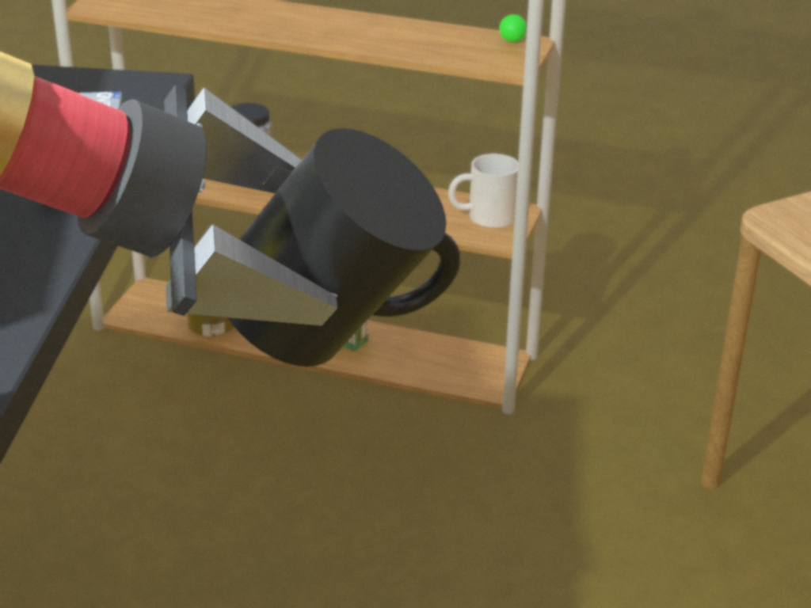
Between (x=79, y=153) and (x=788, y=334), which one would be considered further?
(x=788, y=334)

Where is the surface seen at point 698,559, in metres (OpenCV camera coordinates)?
(0.414, 0.360, 2.010)

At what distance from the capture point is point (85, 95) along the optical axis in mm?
1140

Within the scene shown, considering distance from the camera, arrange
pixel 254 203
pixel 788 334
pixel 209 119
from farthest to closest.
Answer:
pixel 788 334 > pixel 254 203 > pixel 209 119

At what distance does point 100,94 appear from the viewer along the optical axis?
3.745 feet

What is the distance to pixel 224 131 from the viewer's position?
0.612 meters

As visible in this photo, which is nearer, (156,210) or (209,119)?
(156,210)

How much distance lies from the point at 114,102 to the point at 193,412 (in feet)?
3.931

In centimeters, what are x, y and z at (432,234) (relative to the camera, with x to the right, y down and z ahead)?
(1.1, -2.9, 60.2)

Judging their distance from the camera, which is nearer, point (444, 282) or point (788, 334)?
point (444, 282)

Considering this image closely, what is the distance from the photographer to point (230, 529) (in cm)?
204.7

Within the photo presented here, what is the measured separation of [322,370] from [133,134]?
1820 millimetres

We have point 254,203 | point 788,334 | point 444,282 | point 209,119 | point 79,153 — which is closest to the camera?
point 79,153

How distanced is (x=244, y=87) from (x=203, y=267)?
282.2 centimetres

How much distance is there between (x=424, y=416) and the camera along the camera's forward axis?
2.276m

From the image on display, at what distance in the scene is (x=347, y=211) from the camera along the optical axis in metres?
0.576

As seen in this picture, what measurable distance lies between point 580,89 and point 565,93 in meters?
0.047

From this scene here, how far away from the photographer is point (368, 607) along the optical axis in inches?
75.64

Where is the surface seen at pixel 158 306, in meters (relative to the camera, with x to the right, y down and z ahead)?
(-0.436, 0.005, 2.514)

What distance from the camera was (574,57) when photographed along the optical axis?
3.492 metres

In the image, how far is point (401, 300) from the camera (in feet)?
2.190

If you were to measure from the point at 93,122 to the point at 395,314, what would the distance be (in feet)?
0.600

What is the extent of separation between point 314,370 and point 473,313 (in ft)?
1.072
